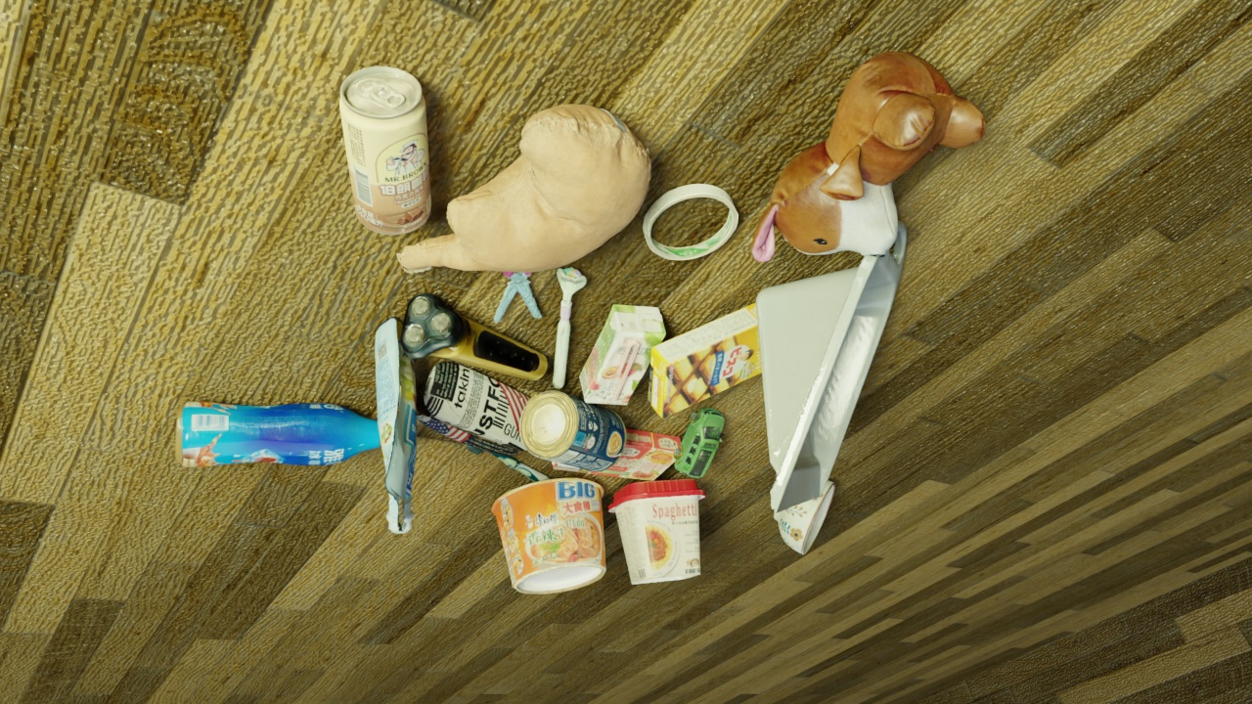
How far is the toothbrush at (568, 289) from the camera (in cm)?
90.8
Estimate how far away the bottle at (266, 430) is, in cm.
91.8
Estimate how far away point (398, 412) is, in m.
0.810
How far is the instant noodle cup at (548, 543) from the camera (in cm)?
116.7
